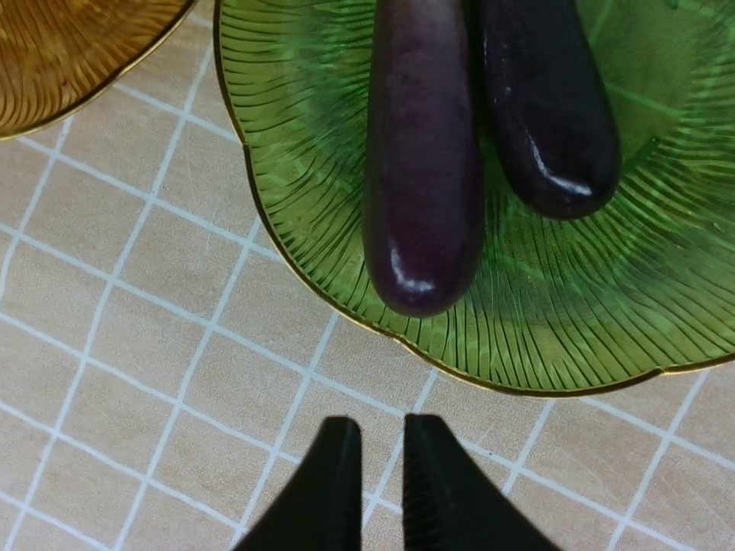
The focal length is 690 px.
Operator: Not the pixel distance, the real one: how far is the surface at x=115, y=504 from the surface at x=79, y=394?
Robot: around 2.1in
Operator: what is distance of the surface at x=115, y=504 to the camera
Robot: around 12.3in
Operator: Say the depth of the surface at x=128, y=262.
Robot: around 12.0in
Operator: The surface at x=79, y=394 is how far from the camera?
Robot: around 12.2in
